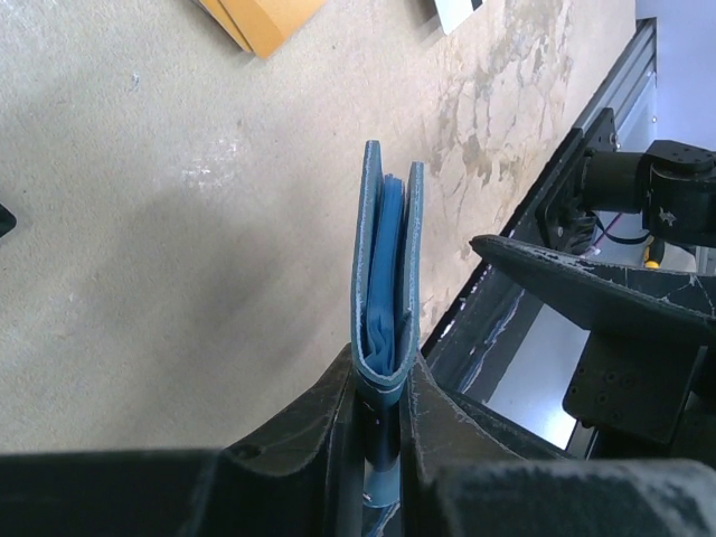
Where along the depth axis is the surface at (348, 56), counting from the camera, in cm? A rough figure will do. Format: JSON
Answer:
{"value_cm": 25}
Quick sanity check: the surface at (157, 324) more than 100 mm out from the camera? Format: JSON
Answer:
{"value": true}
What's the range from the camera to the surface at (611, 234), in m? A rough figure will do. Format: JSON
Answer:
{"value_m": 0.56}
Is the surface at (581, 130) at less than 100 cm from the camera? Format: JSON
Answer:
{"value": true}
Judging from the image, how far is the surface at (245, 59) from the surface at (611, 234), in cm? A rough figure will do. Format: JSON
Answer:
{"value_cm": 51}
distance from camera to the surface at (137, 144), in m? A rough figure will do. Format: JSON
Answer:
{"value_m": 0.19}
